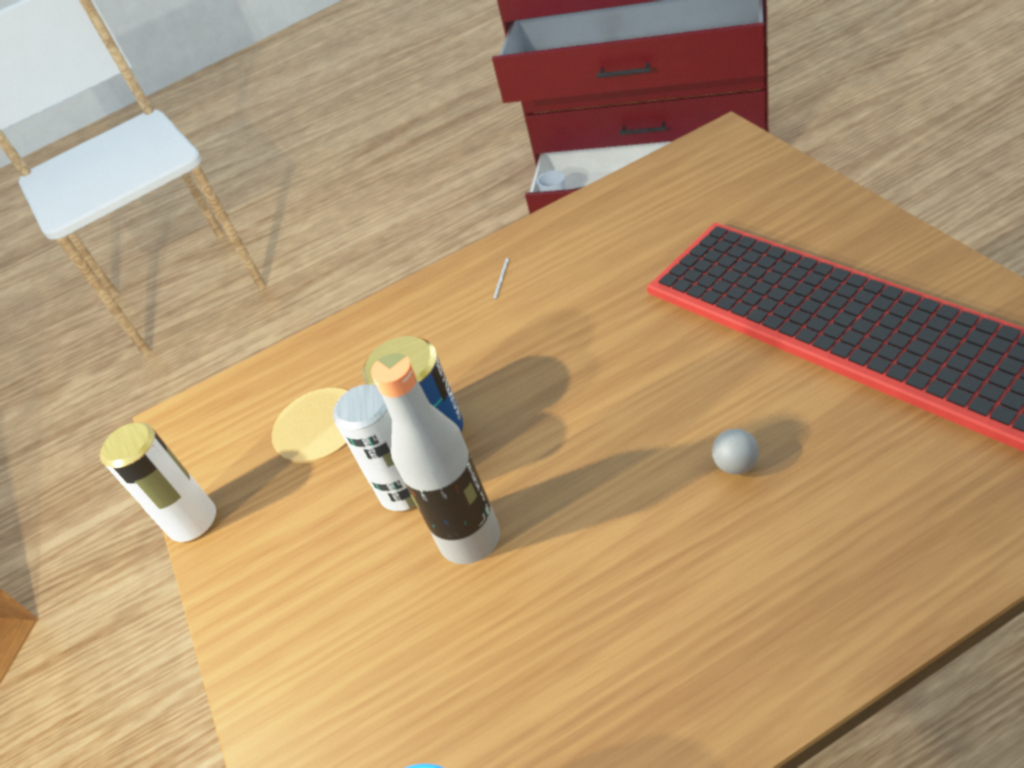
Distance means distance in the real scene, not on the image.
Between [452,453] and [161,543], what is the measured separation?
1.559 m

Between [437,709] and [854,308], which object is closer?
[437,709]

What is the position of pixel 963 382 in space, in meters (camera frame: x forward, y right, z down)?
(0.790, 0.409, -0.001)

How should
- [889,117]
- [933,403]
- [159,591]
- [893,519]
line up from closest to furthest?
[893,519]
[933,403]
[159,591]
[889,117]

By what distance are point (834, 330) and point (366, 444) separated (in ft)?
1.546

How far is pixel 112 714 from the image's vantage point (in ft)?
5.721

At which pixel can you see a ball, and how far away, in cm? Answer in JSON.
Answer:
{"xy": [735, 451], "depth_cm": 76.9}

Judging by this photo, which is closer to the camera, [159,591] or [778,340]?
[778,340]

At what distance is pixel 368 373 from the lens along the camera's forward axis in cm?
83.6

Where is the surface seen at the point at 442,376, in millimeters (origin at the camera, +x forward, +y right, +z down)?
(851, -68, -7)

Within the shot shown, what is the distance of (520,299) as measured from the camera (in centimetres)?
103.1

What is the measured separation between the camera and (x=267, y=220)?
9.462ft

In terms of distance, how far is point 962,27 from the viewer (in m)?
2.743

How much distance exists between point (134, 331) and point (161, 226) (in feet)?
2.268

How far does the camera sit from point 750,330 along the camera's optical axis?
0.900 meters

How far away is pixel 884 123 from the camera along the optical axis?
2.497 m

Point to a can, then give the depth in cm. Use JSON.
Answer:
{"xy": [372, 443], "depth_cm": 77.6}

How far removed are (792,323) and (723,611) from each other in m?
0.323

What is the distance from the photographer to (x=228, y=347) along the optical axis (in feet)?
8.098
